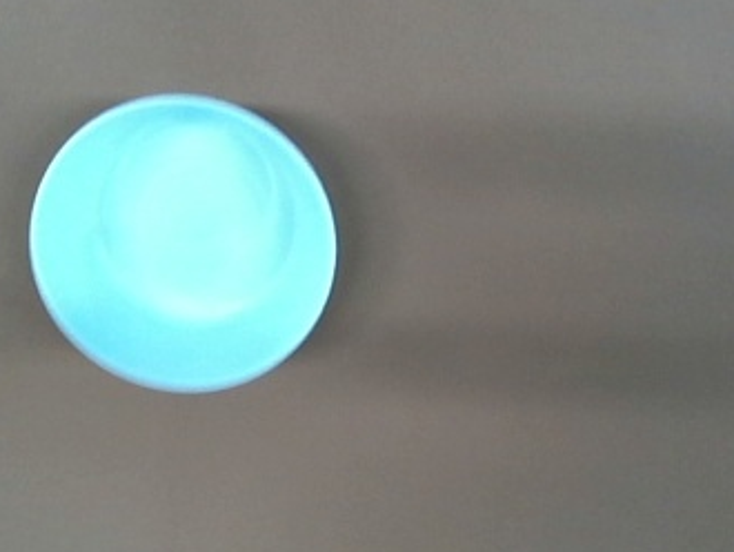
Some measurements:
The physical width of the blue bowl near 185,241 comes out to 12.2 centimetres.
